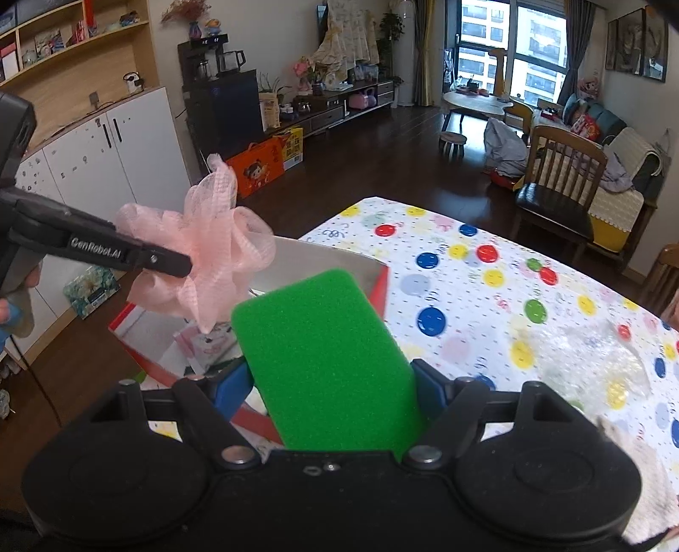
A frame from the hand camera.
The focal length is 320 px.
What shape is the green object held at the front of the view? It is a flat rectangular block.
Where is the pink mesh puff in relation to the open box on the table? The pink mesh puff is held by a gripper above the left side of the open box.
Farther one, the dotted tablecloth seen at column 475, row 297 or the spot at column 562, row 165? The spot at column 562, row 165.
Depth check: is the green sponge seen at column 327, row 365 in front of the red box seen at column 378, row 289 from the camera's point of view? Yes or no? Yes.
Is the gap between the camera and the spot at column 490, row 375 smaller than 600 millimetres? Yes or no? Yes.
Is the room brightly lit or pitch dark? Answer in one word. Bright
